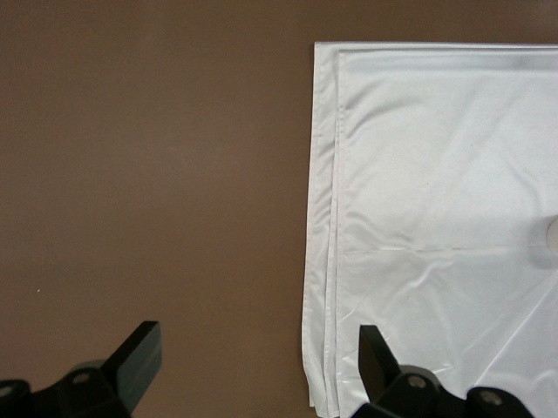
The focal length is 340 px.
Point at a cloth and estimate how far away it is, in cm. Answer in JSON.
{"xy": [432, 196], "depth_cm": 60.9}
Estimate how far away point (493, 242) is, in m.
0.612
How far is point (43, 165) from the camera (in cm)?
62.9
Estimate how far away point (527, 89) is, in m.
0.586
